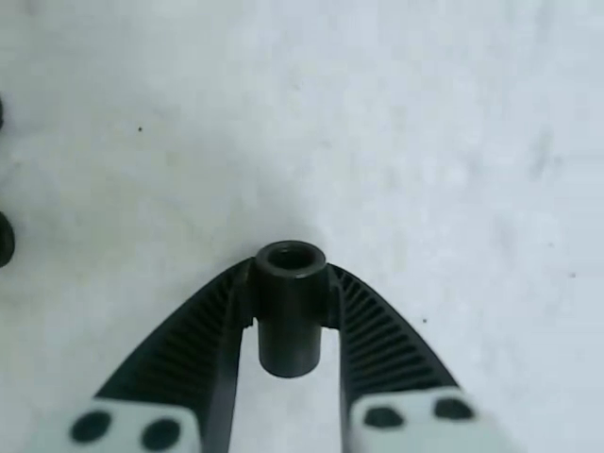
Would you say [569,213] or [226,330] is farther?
[569,213]

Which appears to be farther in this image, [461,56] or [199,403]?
[461,56]

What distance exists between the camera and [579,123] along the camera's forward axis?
12.7 centimetres

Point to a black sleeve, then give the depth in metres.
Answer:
(290, 312), 0.116 metres

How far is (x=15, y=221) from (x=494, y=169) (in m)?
0.15

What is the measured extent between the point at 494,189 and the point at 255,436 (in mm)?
116

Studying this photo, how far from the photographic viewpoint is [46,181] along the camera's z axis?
126 millimetres

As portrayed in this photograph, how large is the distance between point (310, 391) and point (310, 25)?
0.12 metres

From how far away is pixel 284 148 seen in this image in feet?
0.41

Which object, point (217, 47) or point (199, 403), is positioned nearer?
point (199, 403)

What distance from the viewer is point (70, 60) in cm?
11.8

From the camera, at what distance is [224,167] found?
0.418ft

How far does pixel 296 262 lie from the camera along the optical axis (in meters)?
0.12

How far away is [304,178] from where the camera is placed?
12.9cm

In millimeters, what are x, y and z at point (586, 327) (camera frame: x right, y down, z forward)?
(93, 34, 145)

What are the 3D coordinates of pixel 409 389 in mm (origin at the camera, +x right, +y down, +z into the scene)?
(19, 32, 84)

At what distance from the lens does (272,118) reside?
0.12 m

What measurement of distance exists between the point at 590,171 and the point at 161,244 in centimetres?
13.4
